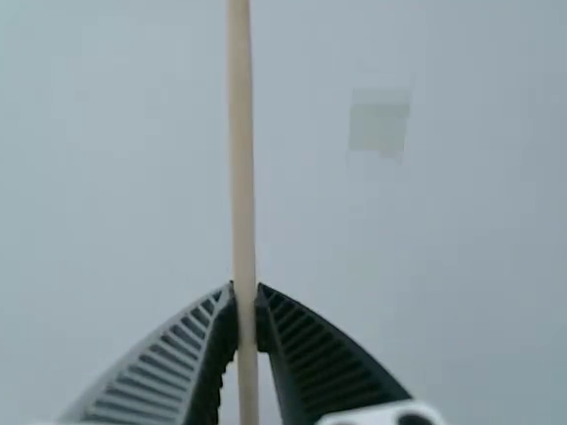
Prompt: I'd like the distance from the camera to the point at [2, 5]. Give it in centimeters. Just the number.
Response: 36.7

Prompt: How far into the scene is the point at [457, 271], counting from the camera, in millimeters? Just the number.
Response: 473

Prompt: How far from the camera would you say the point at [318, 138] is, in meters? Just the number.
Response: 0.428

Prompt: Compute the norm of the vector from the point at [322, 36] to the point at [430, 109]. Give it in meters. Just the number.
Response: 0.131

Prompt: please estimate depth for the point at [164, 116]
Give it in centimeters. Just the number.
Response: 39.7

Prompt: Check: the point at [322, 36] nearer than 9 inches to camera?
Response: no

